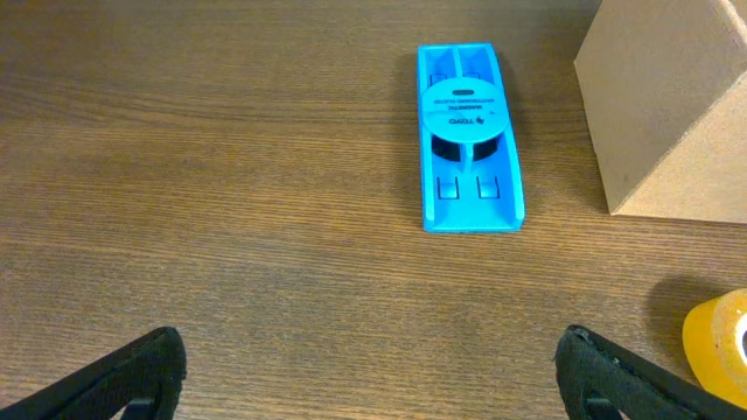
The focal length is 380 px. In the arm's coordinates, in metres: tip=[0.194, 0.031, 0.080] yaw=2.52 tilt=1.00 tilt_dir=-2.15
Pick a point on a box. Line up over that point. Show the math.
Box: pixel (662, 56)
Going straight down, the gripper lands at: (386, 388)
Gap right in the image ≈ 0.131 m
Gap up in the image ≈ 0.130 m
Image right, in the arm's axes = (cos(yaw), sin(yaw)) = (cos(2.52), sin(2.52)) = (-0.813, 0.582)
Image up, in the arm's axes = (-sin(yaw), cos(yaw)) = (-0.582, -0.813)
Move = gap right · image right + gap up · image up = 0.131 · (-0.813, 0.582) + 0.130 · (-0.582, -0.813) = (-0.182, -0.029) m
Goal = tip + move = (0.194, 0.031) + (-0.182, -0.029) = (0.012, 0.002) m
Distance to move = √((-0.182)² + (-0.029)²) = 0.184 m
Already lined up (within 0.02 m)? 0.184 ≥ 0.02, so no
